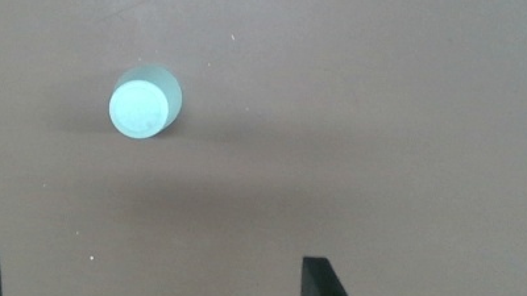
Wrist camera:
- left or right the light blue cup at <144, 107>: left
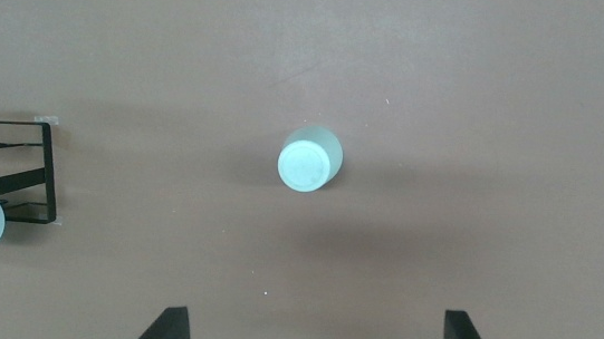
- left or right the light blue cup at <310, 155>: left
